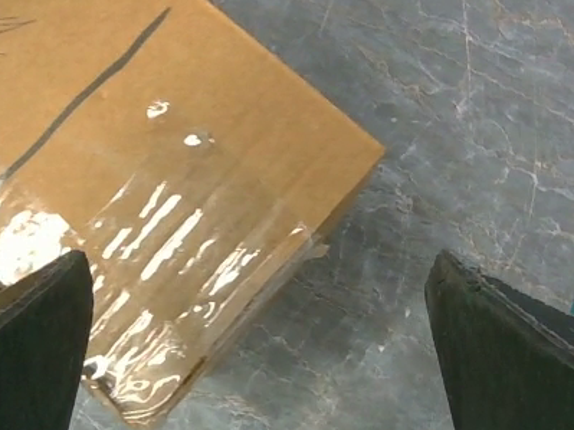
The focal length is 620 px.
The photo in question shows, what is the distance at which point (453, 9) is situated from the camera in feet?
1.223

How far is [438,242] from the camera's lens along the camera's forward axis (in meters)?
0.351

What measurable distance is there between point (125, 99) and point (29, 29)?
1.59 inches

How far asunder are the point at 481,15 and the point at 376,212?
0.137 metres

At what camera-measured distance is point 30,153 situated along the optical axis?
0.190m

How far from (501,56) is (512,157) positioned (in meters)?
0.061

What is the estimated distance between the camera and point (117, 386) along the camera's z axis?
18.0cm

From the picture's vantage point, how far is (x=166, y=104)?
0.632 ft

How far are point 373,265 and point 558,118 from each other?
0.140m

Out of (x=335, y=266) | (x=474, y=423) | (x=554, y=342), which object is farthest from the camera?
(x=335, y=266)

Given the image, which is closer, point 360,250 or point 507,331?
point 507,331

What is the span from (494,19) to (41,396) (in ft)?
1.128

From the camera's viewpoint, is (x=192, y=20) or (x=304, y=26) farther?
(x=304, y=26)

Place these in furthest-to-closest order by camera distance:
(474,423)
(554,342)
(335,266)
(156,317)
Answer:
(335,266), (156,317), (474,423), (554,342)

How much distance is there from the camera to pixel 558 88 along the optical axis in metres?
0.367

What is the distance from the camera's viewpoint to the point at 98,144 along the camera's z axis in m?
0.190

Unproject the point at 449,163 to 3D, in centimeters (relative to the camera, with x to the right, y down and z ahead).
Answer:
(9.3, -3.0, 35.8)

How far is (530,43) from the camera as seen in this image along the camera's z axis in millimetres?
371

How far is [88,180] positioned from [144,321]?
0.046 meters

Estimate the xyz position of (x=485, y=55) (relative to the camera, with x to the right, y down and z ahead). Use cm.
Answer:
(11.7, -9.5, 36.9)

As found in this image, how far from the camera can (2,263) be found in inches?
7.29

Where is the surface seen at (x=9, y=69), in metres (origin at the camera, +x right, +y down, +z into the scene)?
(-0.089, -0.046, 0.193)

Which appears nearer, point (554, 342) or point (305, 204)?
point (554, 342)
